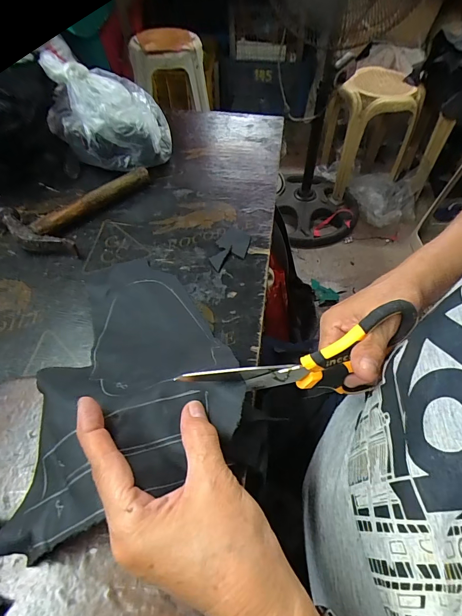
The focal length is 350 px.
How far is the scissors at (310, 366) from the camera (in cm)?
27.1
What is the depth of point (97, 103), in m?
0.44
